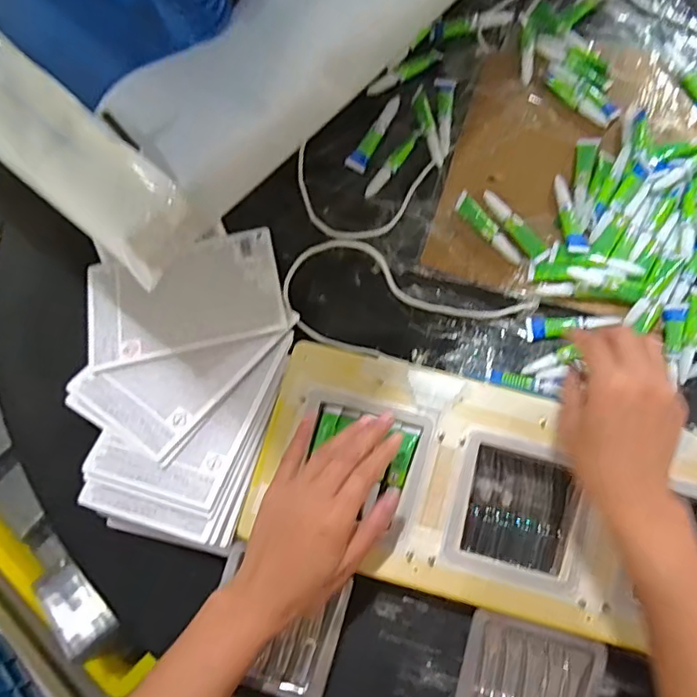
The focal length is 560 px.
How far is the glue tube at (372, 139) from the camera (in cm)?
54.4
